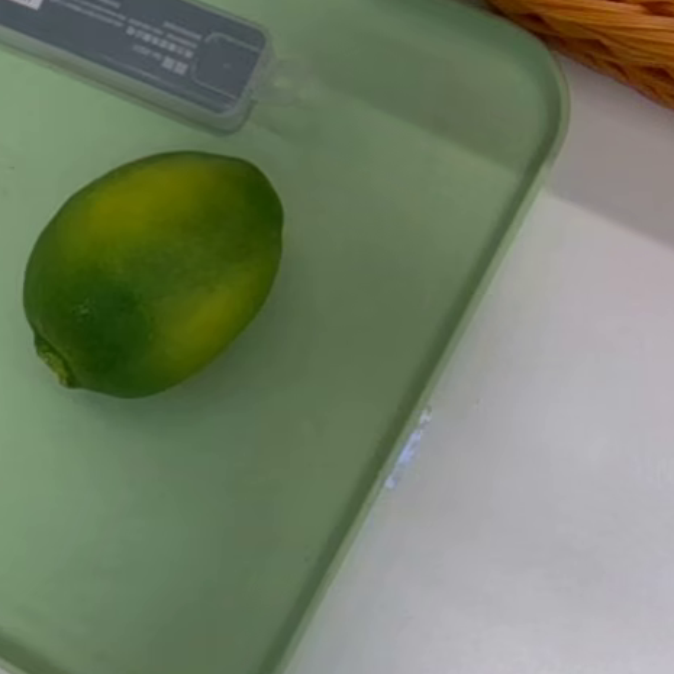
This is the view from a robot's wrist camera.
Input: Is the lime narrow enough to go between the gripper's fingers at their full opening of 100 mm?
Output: yes
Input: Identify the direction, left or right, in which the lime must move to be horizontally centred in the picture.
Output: right
